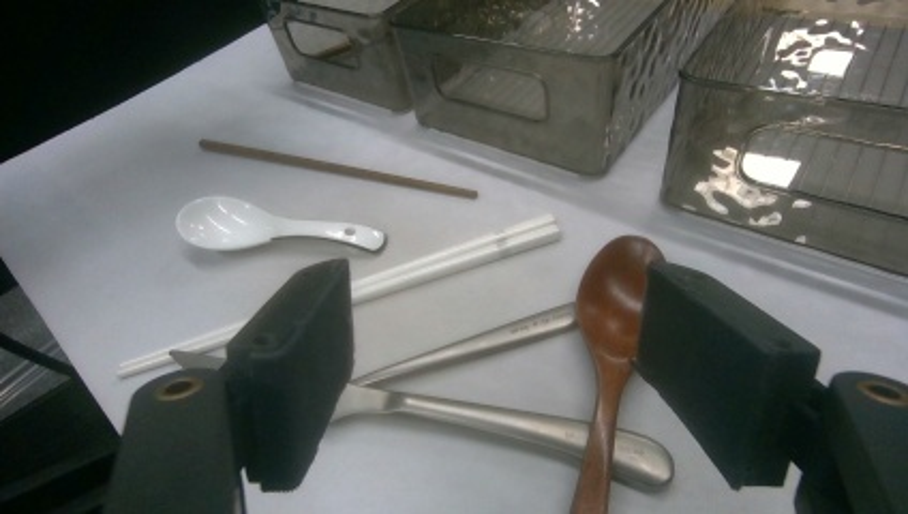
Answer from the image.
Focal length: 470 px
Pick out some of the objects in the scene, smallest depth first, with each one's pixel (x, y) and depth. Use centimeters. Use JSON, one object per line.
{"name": "silver metal utensil", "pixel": [641, 463], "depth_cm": 16.8}
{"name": "clear gray plastic bin", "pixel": [791, 116], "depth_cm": 18.6}
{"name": "brown wooden spoon", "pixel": [611, 292], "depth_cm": 20.6}
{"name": "silver metal utensil", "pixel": [557, 320], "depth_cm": 21.9}
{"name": "clear gray plastic bin", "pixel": [568, 84], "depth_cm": 24.2}
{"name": "white chopstick", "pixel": [540, 230], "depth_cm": 26.0}
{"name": "white ceramic spoon", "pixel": [213, 223], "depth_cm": 29.4}
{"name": "clear gray plastic bin", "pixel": [347, 48], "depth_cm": 35.0}
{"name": "brown wooden chopstick", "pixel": [251, 153], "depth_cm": 36.6}

